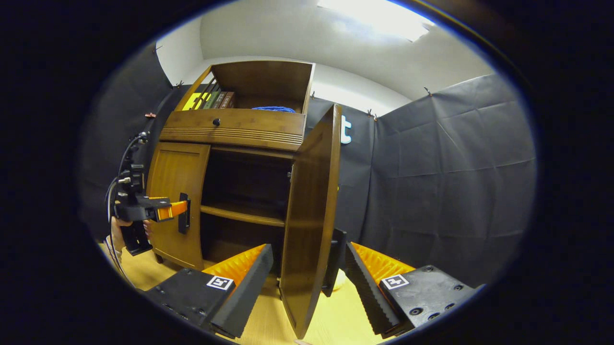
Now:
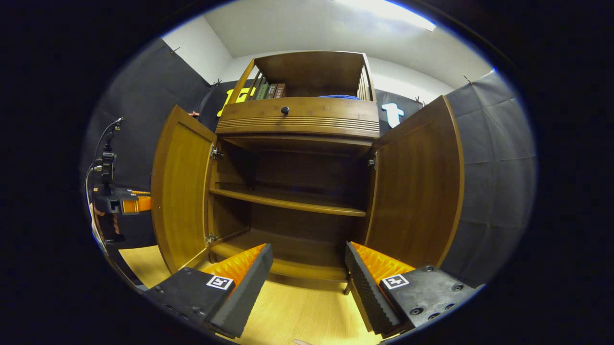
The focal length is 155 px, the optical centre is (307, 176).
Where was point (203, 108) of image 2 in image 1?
[160, 109]
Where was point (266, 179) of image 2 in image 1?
[206, 187]
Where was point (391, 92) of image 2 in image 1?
[343, 104]
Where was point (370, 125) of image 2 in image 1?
[292, 138]
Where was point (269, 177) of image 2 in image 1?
[208, 185]
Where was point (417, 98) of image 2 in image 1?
[369, 111]
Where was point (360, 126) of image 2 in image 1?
[282, 138]
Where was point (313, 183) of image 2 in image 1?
[249, 192]
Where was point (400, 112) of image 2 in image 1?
[348, 125]
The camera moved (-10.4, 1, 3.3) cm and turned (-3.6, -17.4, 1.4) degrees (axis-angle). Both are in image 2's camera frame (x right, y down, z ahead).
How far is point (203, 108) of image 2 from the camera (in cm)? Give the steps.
Same point in image 1: (160, 109)
Lens distortion: too large to triangulate
Estimated depth ≈ 124.7 cm
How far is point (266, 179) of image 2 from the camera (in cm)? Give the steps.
Same point in image 1: (206, 187)
Lens distortion: too large to triangulate
Estimated depth ≈ 93.7 cm
